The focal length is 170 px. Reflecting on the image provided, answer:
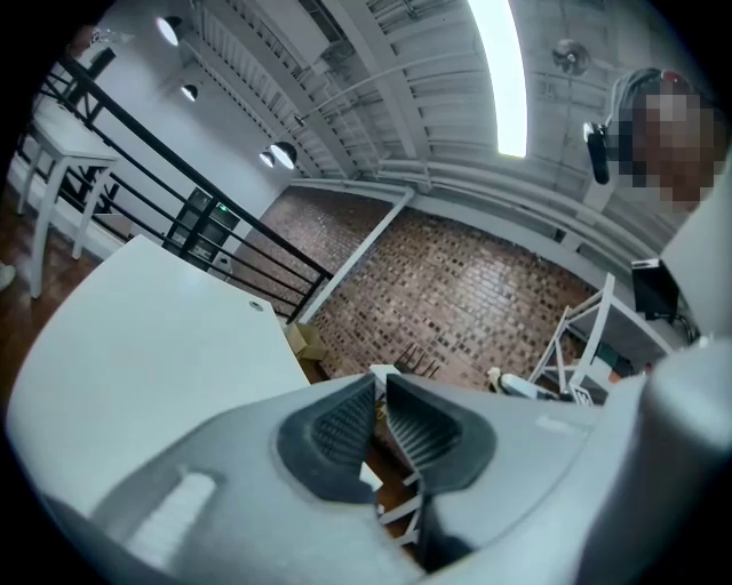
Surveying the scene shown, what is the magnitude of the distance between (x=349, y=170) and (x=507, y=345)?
3.576 meters

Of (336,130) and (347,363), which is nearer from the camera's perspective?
(347,363)

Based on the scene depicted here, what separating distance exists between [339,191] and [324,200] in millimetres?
361

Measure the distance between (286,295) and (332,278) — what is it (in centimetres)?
99.6

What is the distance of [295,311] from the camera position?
6.544ft

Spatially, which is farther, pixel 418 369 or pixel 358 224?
pixel 358 224

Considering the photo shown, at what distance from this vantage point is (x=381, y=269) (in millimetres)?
1924

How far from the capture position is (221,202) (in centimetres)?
99.7

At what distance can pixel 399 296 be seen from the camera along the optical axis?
5.570 ft

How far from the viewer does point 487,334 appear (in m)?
1.207

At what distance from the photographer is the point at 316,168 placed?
380.1 centimetres

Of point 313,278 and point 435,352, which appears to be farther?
point 313,278

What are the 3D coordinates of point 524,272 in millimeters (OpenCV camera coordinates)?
(1358, -149, 1226)

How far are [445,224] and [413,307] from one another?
1.029 meters

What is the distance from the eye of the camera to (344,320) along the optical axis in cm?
186.3

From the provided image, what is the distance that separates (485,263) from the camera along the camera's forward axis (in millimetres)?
1429

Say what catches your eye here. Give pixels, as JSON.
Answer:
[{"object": "tabletop", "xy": [138, 344]}]

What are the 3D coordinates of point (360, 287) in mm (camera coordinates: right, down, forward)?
(-118, -22, 1951)
